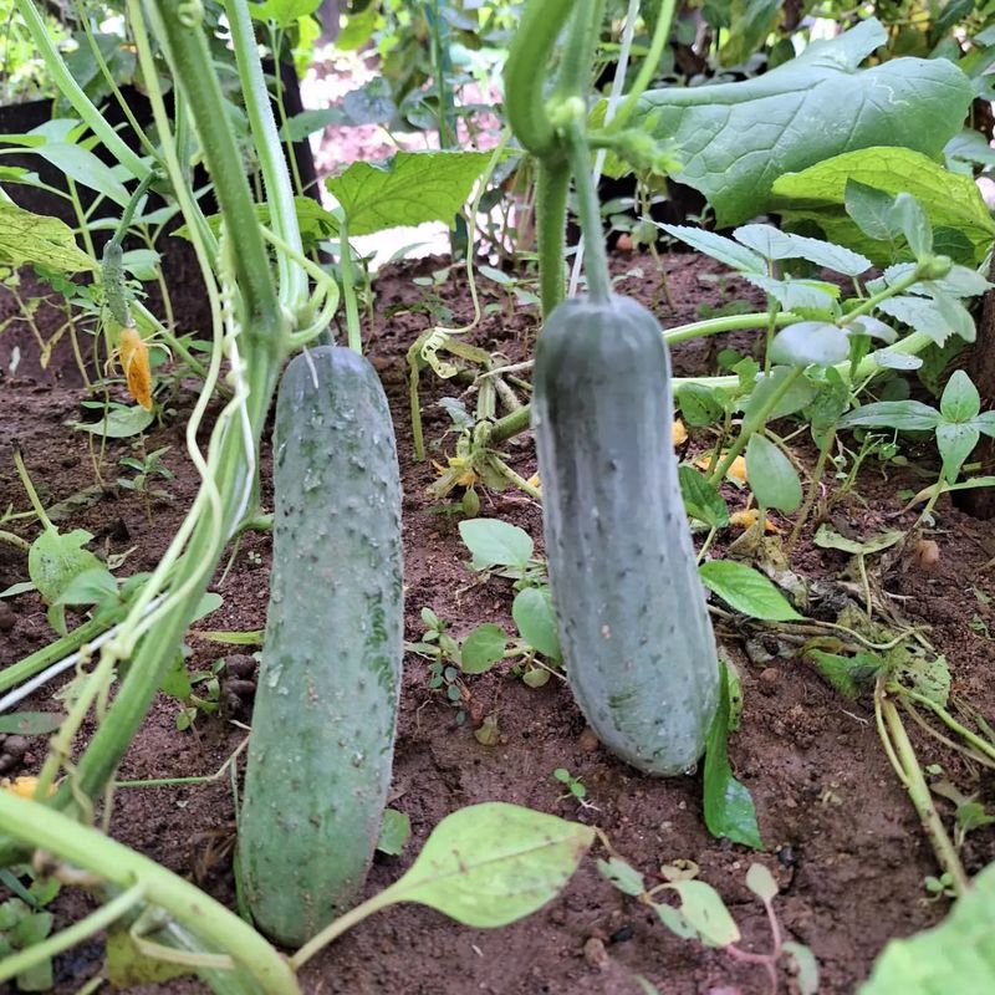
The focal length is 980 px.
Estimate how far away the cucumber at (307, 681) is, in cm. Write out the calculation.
Edges: (348, 348), (296, 945)
Physical size: about 20.3 cm
Apparent size = sqrt((348 - 296)^2 + (945 - 348)^2) = 599 px
Distance = focal length * physical size / apparent size = 980 * 20.3 / 599 = 33.2 cm
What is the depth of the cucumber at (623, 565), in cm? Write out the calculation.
Edges: (580, 297), (659, 777)
Physical size: about 15.7 cm
Apparent size = sqrt((659 - 580)^2 + (777 - 297)^2) = 486 px
Distance = focal length * physical size / apparent size = 980 * 15.7 / 486 = 31.7 cm
